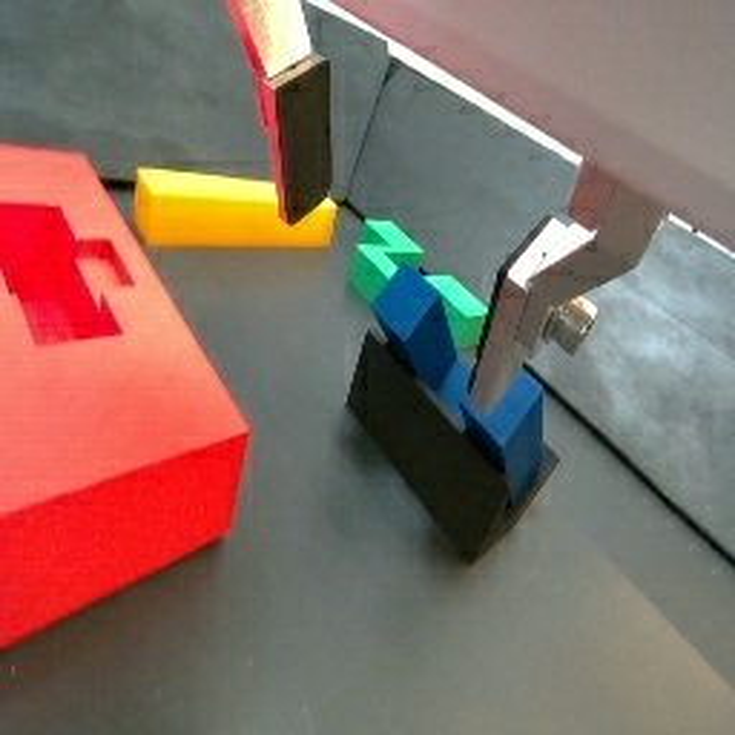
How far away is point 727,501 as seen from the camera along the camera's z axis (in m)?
0.373

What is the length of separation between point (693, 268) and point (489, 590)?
0.368 m

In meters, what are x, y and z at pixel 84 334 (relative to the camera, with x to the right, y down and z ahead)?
(-0.152, -0.015, 0.247)

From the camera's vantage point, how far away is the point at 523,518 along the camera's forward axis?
30.9 centimetres

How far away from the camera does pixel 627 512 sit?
360 millimetres

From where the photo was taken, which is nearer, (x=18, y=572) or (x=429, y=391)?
(x=18, y=572)

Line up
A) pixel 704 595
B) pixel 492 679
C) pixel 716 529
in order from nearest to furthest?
pixel 492 679
pixel 704 595
pixel 716 529

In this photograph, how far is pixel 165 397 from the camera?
186mm

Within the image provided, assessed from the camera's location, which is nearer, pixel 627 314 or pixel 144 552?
pixel 144 552

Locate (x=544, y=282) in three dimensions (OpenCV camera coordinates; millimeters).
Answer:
(39, -14, 95)

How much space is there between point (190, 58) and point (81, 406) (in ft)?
1.329

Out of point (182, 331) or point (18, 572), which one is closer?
point (18, 572)

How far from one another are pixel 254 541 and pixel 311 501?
0.040m

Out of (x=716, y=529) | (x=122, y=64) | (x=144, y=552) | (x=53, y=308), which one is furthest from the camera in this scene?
(x=122, y=64)

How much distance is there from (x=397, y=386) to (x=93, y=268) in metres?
0.183

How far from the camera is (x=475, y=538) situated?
0.847ft

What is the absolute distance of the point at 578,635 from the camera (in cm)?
25.5

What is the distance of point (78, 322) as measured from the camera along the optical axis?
0.834 feet

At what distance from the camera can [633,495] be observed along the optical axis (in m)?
0.382

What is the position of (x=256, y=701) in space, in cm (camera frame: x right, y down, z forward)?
(-4.0, 9.8, 17.5)

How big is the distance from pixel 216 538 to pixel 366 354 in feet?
0.438

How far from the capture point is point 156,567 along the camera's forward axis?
0.191 meters

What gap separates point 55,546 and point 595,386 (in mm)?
442
